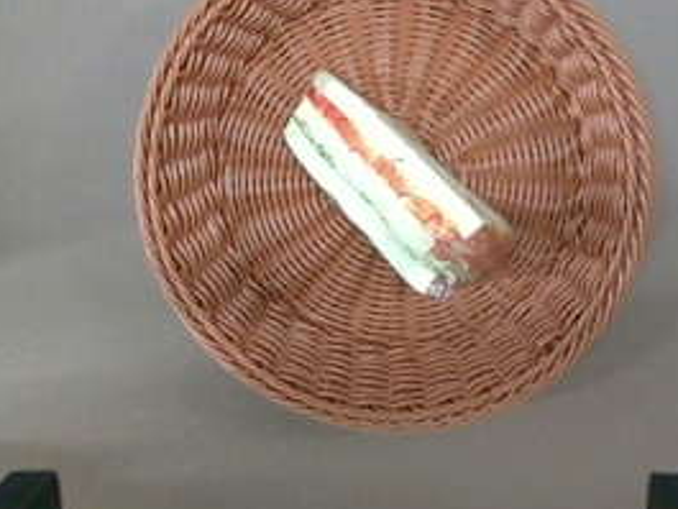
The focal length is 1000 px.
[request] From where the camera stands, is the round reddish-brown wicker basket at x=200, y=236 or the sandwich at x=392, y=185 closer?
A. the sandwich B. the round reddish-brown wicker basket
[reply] A
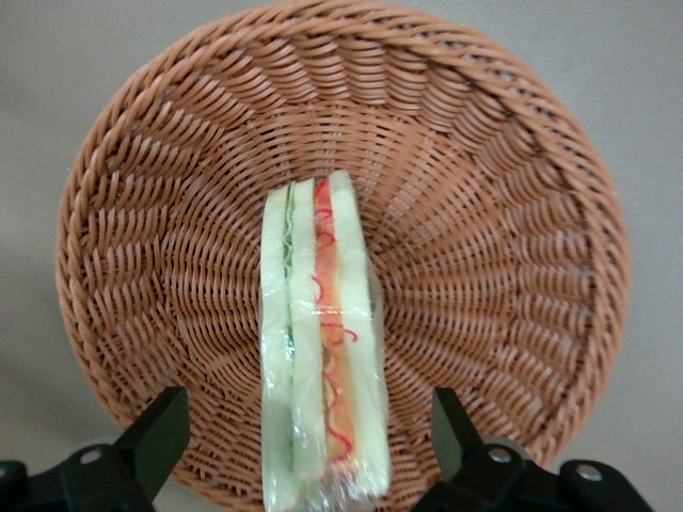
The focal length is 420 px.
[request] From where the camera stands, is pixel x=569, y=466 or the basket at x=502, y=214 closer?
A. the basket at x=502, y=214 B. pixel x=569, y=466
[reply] B
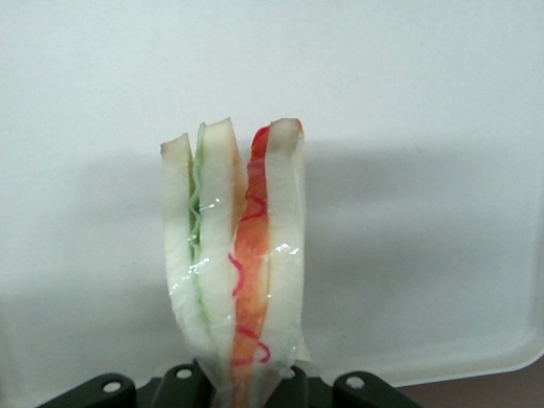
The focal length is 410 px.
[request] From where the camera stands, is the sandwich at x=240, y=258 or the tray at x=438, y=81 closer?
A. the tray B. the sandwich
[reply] B
